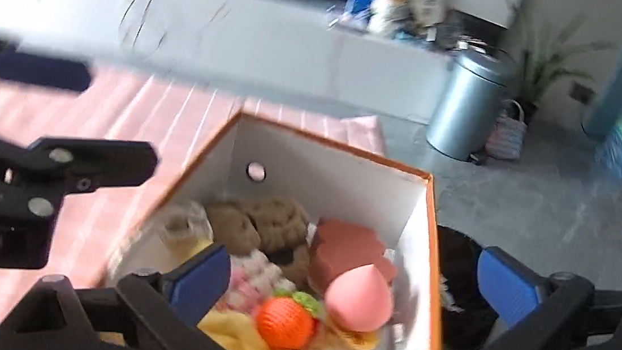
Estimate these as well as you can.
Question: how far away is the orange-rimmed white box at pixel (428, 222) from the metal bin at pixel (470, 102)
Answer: 1265 mm

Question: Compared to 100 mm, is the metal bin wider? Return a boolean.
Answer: true

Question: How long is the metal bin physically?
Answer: 434 mm

